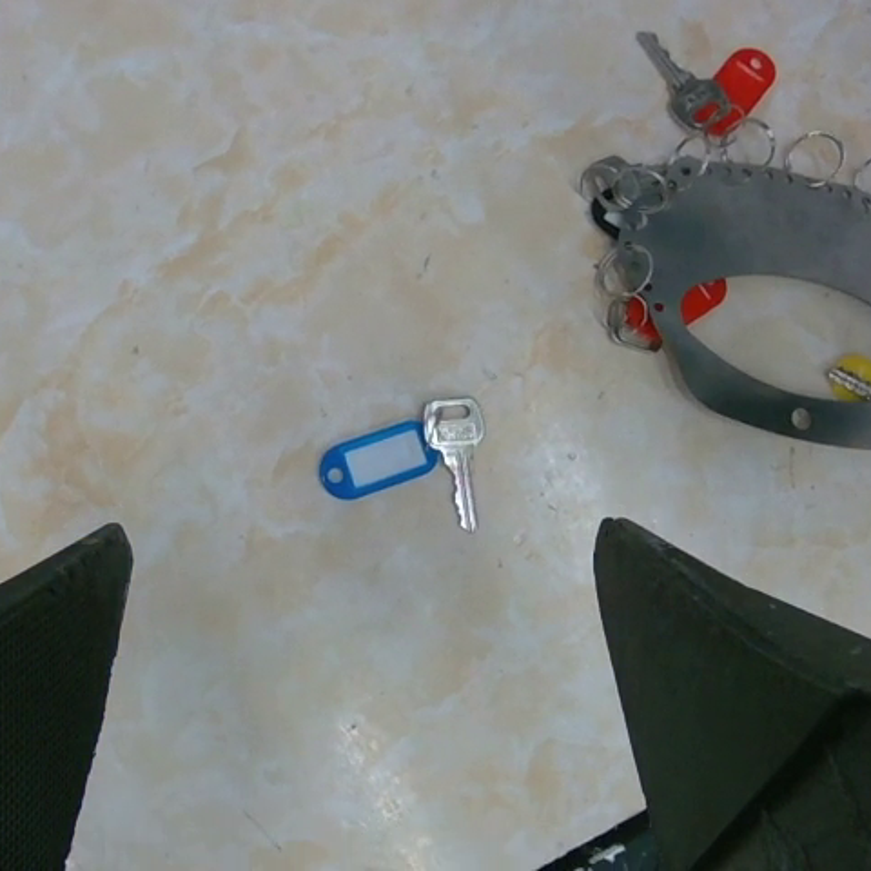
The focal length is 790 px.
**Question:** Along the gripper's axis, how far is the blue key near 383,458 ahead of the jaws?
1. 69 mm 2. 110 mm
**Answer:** 2

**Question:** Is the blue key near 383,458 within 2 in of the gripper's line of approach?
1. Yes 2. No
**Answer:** 2

